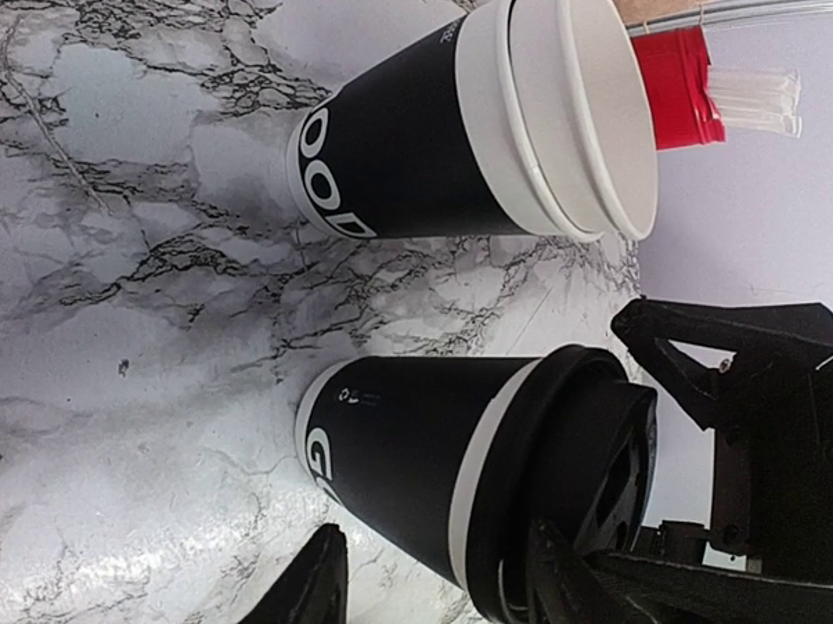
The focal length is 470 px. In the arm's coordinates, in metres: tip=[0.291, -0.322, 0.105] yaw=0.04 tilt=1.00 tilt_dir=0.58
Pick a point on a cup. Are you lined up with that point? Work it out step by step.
Cup: at (446, 451)
Going straight down, the gripper lands at: (222, 454)
Offset right in the picture ≈ 0.020 m
Offset up in the picture ≈ 0.015 m
Picture right, in the arm's axes = (cos(yaw), sin(yaw)) = (cos(0.04), sin(0.04)) = (0.999, 0.040)
Picture up, in the arm's axes = (-sin(yaw), cos(yaw)) = (-0.040, 0.999)
Move = offset right × picture right + offset up × picture up = 0.020 × (0.999, 0.040) + 0.015 × (-0.040, 0.999) = (0.019, 0.016) m
Goal = tip + move = (0.291, -0.322) + (0.019, 0.016) = (0.310, -0.306) m
Length of the move = √(0.019² + 0.016²) = 0.025 m
Lined up (within 0.02 m)? 0.025 ≥ 0.02, so no
